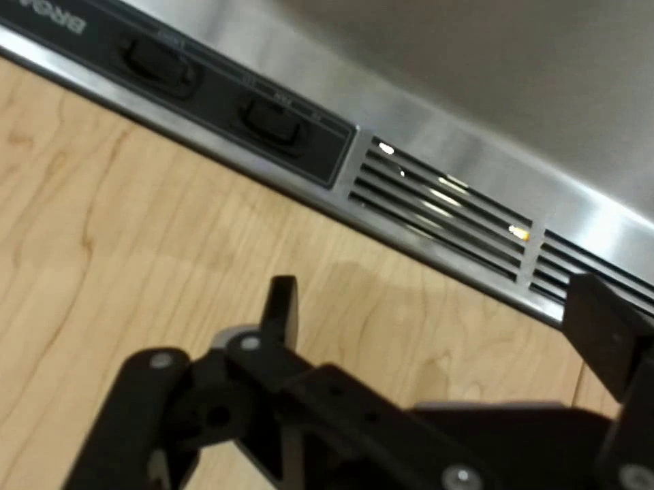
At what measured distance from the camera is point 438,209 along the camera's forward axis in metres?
0.214

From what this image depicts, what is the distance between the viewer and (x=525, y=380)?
0.214 m

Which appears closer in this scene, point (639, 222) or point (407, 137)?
point (407, 137)

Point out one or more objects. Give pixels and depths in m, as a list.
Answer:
- black control panel [222,89]: 0.198 m

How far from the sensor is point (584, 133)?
0.212m

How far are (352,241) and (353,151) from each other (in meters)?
0.038

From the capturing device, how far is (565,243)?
0.749 ft

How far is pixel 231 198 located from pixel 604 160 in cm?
16.4

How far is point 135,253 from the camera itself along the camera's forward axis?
18.2cm

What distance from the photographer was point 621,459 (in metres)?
0.071

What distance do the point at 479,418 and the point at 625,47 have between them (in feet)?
0.510

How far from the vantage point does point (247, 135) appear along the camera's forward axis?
198 mm

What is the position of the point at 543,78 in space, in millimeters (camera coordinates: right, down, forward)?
(86, -66, 196)

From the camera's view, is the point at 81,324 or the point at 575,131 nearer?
the point at 81,324

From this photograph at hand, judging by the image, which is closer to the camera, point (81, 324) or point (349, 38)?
point (81, 324)

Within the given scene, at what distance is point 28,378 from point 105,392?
24mm

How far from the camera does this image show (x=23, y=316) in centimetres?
16.9

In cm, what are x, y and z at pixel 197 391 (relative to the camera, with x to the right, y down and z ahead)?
(-2.8, 3.2, 10.9)
